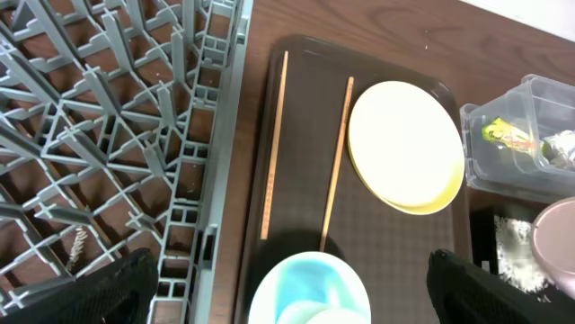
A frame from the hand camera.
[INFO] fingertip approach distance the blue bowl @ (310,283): 0.151m
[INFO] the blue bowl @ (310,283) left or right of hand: right
